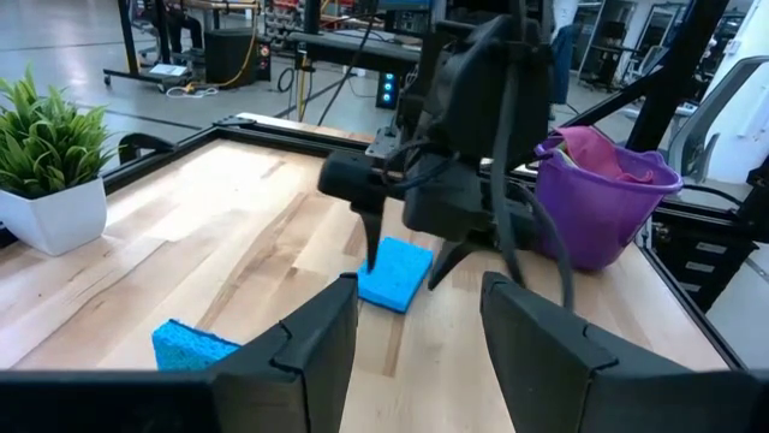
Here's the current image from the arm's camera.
(1) Is 'go left' good advice for getting the gripper to the blue sponge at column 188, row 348, judging by the camera view?
Solution: yes
(2) Laying a cloth over one half of the frame, right or left, which half leaves the blue sponge uncovered?
Solution: right
